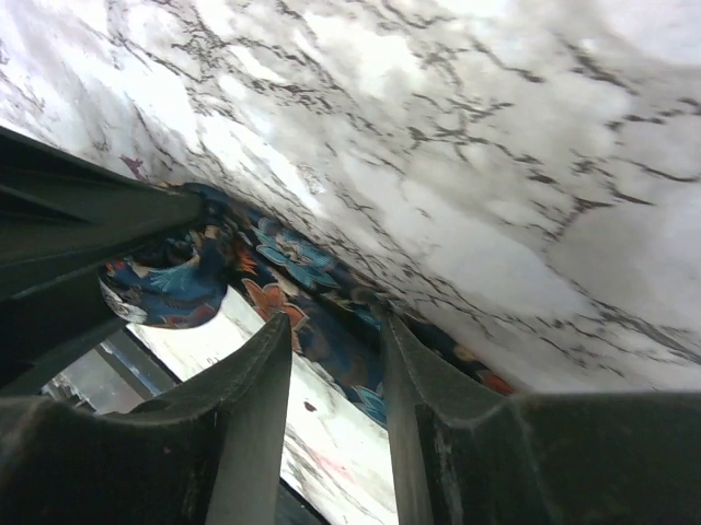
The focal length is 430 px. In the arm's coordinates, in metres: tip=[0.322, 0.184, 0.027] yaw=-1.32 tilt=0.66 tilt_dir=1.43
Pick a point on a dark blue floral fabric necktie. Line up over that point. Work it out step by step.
Dark blue floral fabric necktie: pixel (171, 284)
Going straight down, the gripper lands at: (352, 305)
Error right in the picture ≈ -0.052 m
Error up in the picture ≈ 0.010 m
Picture right, in the arm's axes = (cos(yaw), sin(yaw)) = (cos(-1.32), sin(-1.32)) = (0.248, -0.969)
Picture up, in the arm's axes = (-sin(yaw), cos(yaw)) = (0.969, 0.248)
Move = error right · picture right + error up · picture up = -0.052 · (0.248, -0.969) + 0.010 · (0.969, 0.248) = (-0.003, 0.053) m
Target = tip + move = (0.322, 0.184) + (-0.003, 0.053) = (0.319, 0.237) m
Length of the move = √((-0.003)² + 0.053²) = 0.053 m
Lined up already (within 0.02 m)? 0.053 ≥ 0.02, so no
